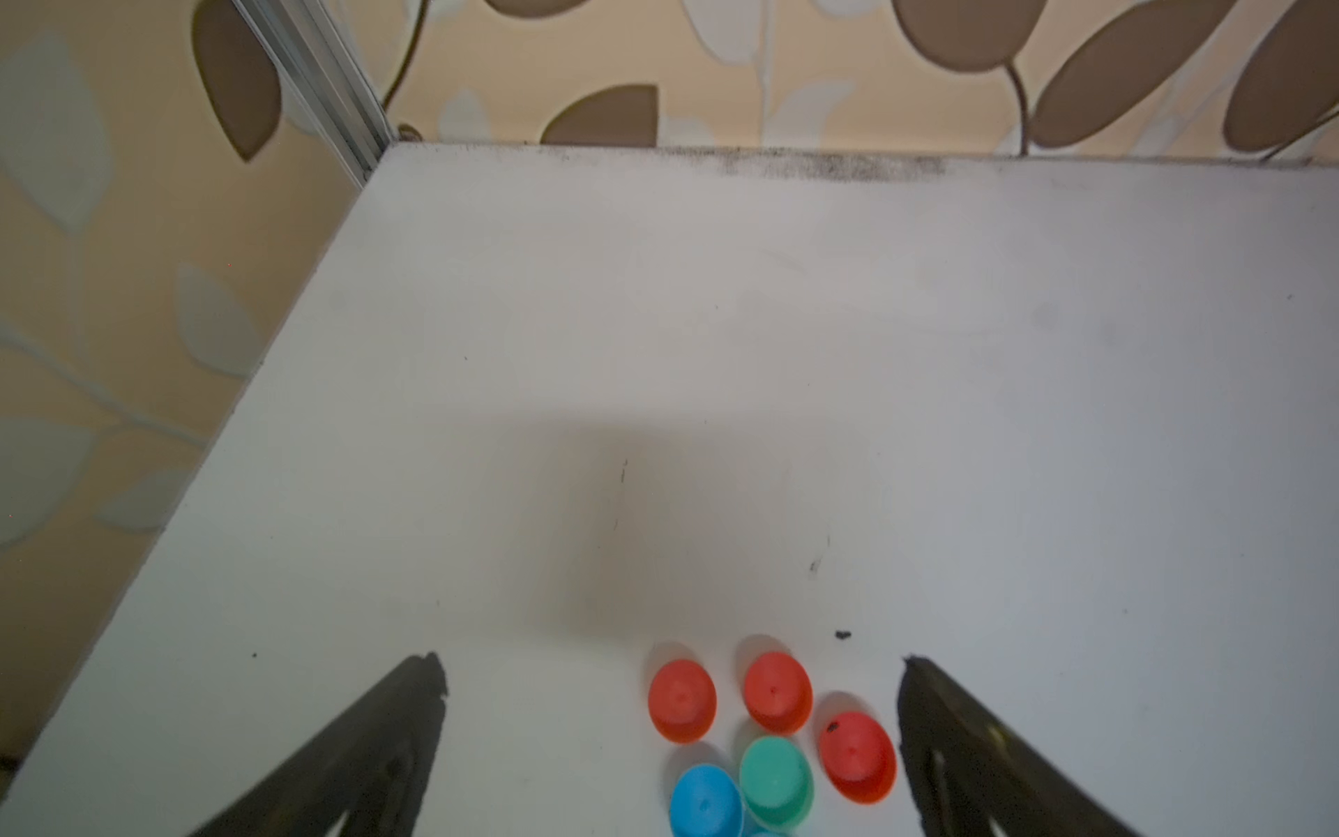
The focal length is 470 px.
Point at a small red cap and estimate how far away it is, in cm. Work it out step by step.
Pixel: (778, 692)
Edges: (753, 718), (803, 668)
Span in pixels = √((803 − 753)² + (718 − 668)²) = 71 px
True span ≈ 2.7 cm
Depth = focal length × true span / span in pixels = 470 × 2.7 / 71 = 17.9 cm
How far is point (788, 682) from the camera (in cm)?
18.4
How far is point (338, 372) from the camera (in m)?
0.271
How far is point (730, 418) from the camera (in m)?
0.241
